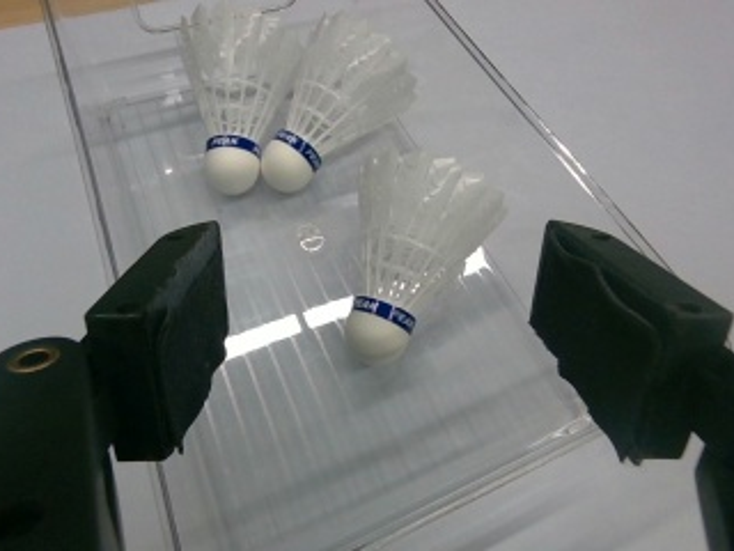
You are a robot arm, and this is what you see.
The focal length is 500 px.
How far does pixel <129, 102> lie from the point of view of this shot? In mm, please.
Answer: 273 millimetres.
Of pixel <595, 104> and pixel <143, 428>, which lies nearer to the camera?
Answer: Pixel <143, 428>.
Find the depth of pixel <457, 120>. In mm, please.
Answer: 291 millimetres.
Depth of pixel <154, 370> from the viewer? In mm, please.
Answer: 73 millimetres.
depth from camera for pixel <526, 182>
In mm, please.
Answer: 271 millimetres.
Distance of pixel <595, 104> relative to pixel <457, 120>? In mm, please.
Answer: 91 millimetres.
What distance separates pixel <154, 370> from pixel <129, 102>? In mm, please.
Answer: 251 millimetres.
